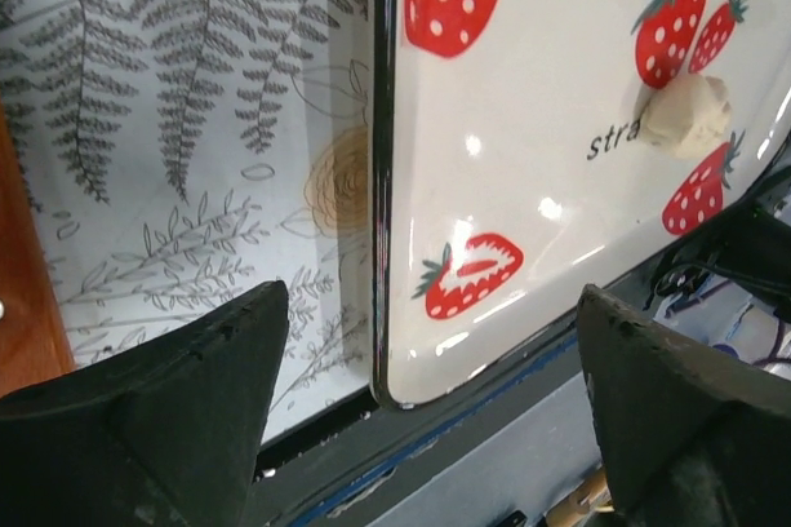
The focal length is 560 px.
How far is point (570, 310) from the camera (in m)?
0.33
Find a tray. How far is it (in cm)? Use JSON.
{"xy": [559, 7], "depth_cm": 18.2}
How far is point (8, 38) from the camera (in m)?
0.10
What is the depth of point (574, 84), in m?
0.21
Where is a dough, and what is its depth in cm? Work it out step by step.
Pixel: (688, 113)
Opposite edges: (641, 116), (730, 116)
Span in the image = 730 - 641 = 89 px
True span ≈ 3.9 cm
Depth = focal length * true span / span in the image = 560 * 3.9 / 89 = 24.5 cm
